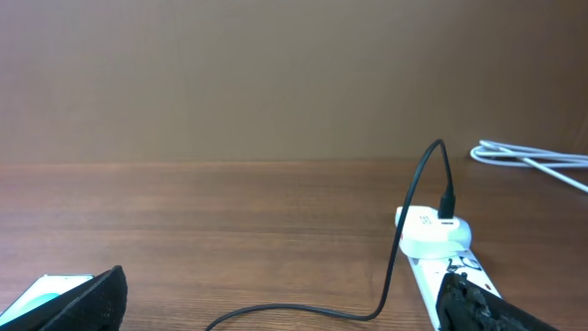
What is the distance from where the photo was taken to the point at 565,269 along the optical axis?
35.7 centimetres

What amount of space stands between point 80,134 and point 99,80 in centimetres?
12.8

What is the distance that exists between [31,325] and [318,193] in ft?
1.543

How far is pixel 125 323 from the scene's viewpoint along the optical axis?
0.986ft

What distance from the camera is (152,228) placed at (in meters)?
0.440

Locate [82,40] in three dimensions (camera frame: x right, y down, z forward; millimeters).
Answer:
(-376, -222, 558)

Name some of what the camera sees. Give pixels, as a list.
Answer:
- thick white cord [524,160]

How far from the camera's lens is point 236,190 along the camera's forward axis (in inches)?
21.02

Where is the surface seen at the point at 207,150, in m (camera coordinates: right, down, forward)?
(-0.173, -0.031, 0.645)

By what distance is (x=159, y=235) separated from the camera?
16.75 inches

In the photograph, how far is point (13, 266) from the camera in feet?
1.232

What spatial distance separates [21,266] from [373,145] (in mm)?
572

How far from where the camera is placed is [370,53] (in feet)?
1.839

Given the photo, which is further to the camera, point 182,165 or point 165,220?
point 182,165

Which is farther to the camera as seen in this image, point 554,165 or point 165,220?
point 554,165

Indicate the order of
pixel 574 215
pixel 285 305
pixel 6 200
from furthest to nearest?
pixel 6 200 → pixel 574 215 → pixel 285 305

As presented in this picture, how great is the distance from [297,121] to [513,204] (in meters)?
0.371

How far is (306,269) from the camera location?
0.363 m
